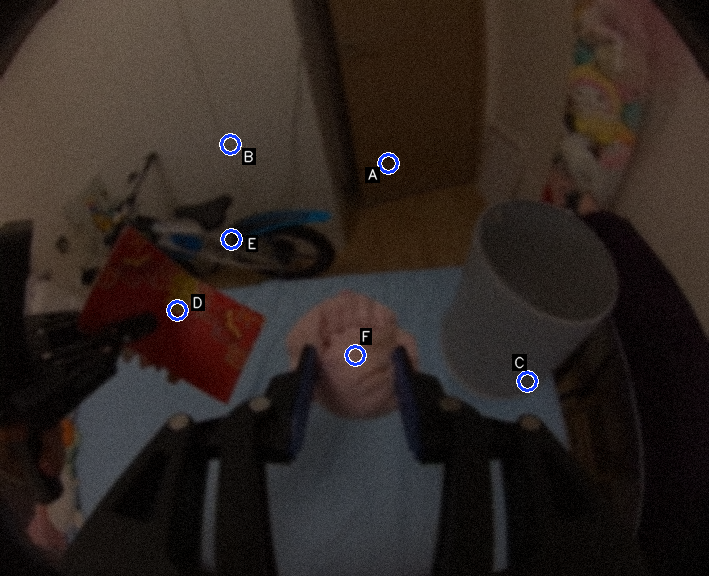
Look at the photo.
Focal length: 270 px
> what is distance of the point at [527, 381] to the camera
Approx. 13.7 inches.
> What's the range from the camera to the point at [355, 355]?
Approx. 4.6 inches.
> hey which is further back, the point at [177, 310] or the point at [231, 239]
The point at [231, 239].
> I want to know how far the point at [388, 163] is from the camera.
Approx. 56.4 inches.
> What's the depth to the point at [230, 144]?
Approx. 36.4 inches.
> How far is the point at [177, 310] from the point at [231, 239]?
Approx. 33.7 inches.
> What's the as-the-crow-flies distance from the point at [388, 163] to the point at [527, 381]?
Approx. 54.1 inches.
